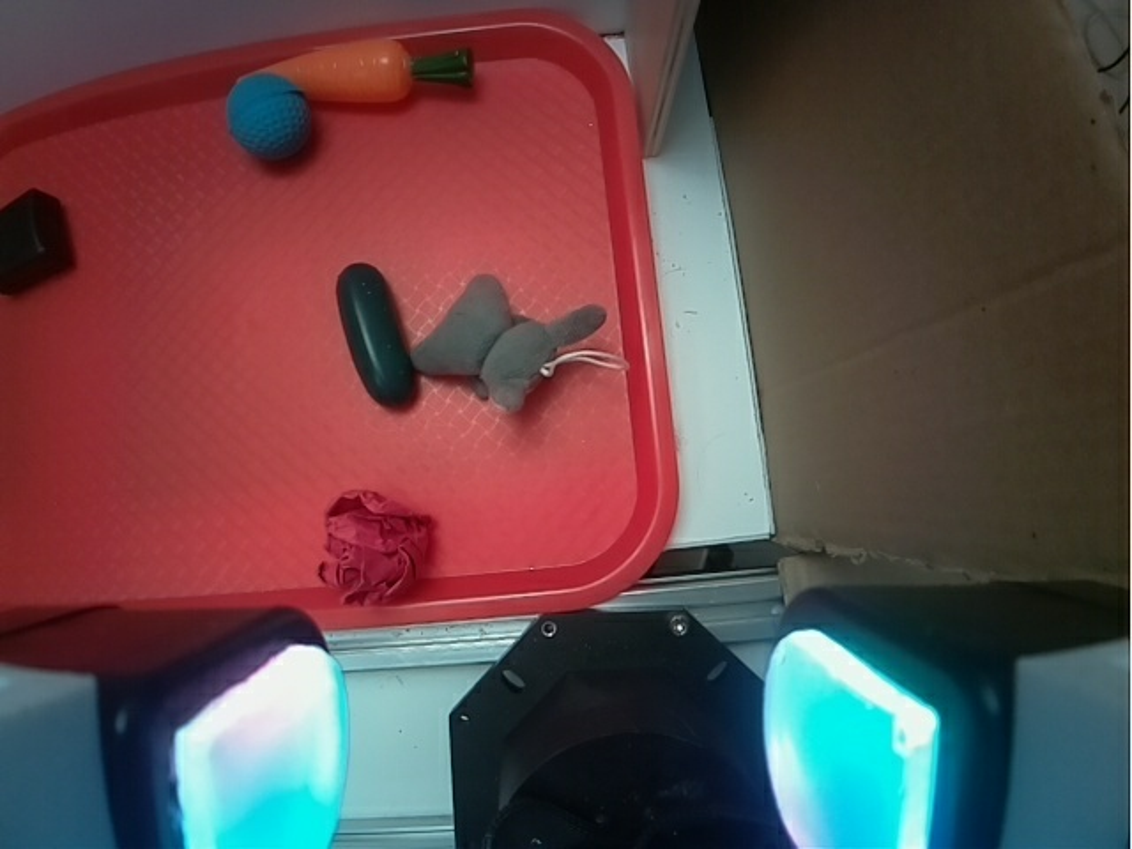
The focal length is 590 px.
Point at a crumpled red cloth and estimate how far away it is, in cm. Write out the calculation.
Pixel: (374, 543)
Edge pixels: (367, 605), (383, 497)
Apparent span = sqrt((383 - 367)^2 + (605 - 497)^2) = 109 px
True span: about 5.1 cm
Depth = focal length * true span / apparent span = 590 * 5.1 / 109 = 27.6 cm
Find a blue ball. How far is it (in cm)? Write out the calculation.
Pixel: (269, 115)
Edge pixels: (268, 75), (268, 161)
Apparent span = 161 - 75 = 86 px
True span: about 4.2 cm
Depth = focal length * true span / apparent span = 590 * 4.2 / 86 = 28.8 cm
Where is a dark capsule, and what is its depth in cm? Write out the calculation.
Pixel: (374, 331)
Edge pixels: (352, 264), (397, 408)
Apparent span = sqrt((397 - 352)^2 + (408 - 264)^2) = 151 px
True span: about 7.2 cm
Depth = focal length * true span / apparent span = 590 * 7.2 / 151 = 28.1 cm
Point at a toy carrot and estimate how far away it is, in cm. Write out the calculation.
Pixel: (352, 69)
Edge pixels: (367, 39), (367, 101)
Apparent span = 101 - 39 = 62 px
True span: about 3.2 cm
Depth = focal length * true span / apparent span = 590 * 3.2 / 62 = 30.5 cm
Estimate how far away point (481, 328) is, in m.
0.269
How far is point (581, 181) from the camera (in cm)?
29.8
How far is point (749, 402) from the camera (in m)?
0.289
